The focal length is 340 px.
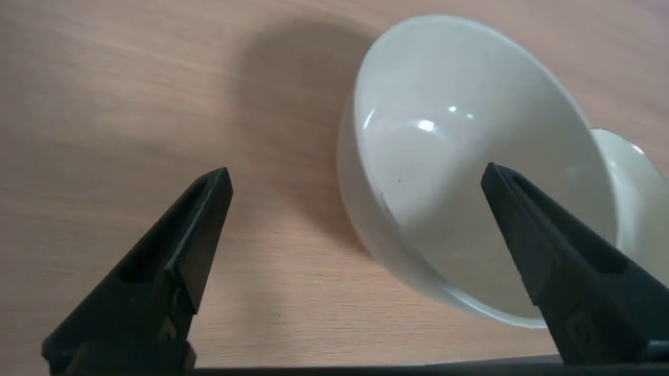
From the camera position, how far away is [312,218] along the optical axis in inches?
6.50

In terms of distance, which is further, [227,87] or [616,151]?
[616,151]

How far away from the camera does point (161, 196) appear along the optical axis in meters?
0.145

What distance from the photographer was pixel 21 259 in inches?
4.79

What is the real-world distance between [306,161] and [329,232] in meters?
0.038

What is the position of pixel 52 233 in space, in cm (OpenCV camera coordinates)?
(-10.5, 1.5, 12.7)

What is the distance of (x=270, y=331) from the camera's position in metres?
0.142

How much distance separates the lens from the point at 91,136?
141 mm

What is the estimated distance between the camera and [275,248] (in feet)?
0.503

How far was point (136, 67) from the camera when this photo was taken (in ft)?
0.504

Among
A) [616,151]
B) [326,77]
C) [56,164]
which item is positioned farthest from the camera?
[616,151]

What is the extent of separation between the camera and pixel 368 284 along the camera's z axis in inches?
6.46

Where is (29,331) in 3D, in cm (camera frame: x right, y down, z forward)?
(-10.5, 4.8, 11.8)

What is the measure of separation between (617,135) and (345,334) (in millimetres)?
272

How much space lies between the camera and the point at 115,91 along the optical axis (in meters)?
0.148

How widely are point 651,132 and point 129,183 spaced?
434 mm

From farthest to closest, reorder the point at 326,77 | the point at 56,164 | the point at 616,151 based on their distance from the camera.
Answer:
the point at 616,151 > the point at 326,77 > the point at 56,164

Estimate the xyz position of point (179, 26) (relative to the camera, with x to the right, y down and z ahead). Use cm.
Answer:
(-7.5, -8.0, 16.5)

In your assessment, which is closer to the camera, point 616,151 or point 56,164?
point 56,164

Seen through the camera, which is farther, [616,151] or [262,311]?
[616,151]

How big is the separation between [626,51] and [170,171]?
0.440 m

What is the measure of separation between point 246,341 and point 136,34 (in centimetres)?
14.5

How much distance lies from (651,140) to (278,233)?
1.217ft
